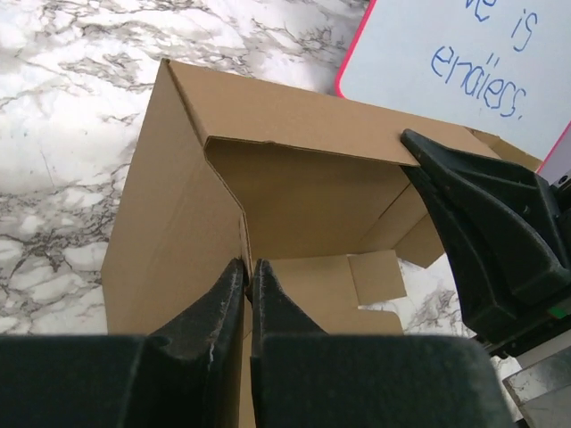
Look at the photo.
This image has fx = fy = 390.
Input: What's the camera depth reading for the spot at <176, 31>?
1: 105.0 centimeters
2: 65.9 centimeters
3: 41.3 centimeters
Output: 3: 41.3 centimeters
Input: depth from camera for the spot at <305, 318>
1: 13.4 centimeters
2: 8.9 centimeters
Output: 2: 8.9 centimeters
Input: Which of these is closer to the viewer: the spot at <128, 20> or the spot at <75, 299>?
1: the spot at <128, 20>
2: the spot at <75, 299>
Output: 2: the spot at <75, 299>
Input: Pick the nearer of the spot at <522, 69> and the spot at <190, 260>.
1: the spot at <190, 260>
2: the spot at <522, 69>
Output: 1: the spot at <190, 260>
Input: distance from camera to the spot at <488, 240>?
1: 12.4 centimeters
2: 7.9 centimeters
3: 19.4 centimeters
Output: 3: 19.4 centimeters
